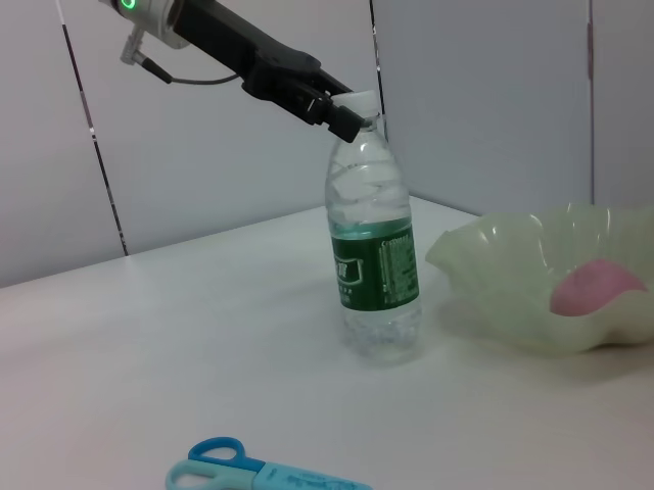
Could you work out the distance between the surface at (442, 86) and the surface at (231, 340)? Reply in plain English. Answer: It comes to 434 millimeters.
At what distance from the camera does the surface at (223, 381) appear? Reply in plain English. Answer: Estimated at 470 millimeters.
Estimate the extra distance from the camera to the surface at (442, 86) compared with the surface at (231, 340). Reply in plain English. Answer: 241 millimeters more distance.
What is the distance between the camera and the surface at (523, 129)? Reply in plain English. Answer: Approximately 660 millimeters.
